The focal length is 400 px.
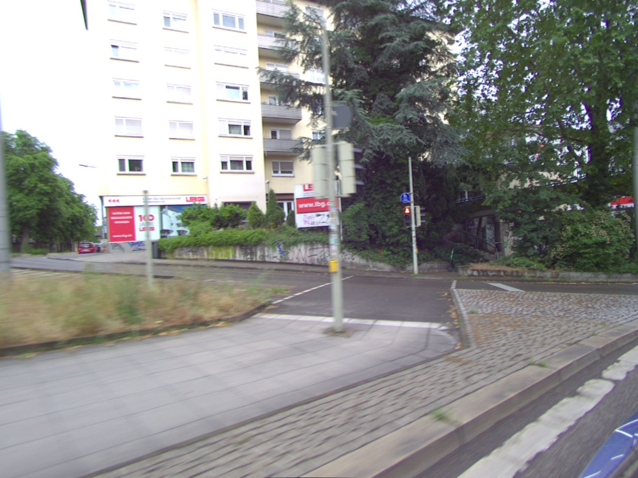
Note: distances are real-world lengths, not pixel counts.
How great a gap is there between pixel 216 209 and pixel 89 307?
18.6m

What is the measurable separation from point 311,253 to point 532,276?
9.85m

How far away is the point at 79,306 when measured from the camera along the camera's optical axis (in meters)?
6.09

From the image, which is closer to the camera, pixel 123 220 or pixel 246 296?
pixel 246 296

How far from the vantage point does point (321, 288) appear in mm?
11742

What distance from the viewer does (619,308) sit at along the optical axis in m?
8.13

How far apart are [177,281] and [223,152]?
78.2 feet

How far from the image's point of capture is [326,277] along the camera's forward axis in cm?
1538

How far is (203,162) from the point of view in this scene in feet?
102

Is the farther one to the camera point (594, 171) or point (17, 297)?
point (594, 171)

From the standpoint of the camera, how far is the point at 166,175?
29963 mm

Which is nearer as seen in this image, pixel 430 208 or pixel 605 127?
pixel 605 127

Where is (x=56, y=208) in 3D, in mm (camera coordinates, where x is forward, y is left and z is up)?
(61085, 41259, 4613)

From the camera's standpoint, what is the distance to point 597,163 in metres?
17.9

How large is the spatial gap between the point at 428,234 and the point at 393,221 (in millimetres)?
3560

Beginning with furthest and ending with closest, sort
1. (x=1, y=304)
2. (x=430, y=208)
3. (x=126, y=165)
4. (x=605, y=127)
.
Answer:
(x=126, y=165)
(x=430, y=208)
(x=605, y=127)
(x=1, y=304)

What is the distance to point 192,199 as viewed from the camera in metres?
30.9

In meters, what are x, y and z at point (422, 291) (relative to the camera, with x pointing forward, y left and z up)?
(11.52, -2.98, -1.46)

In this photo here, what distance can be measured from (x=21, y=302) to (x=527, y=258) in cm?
1767

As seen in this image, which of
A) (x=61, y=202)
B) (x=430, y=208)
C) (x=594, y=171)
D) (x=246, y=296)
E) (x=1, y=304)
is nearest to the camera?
(x=1, y=304)

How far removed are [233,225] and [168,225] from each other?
23.7 feet

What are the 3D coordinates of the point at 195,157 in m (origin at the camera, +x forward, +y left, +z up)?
(30.98, 9.77, 6.24)

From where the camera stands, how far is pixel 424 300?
962 centimetres
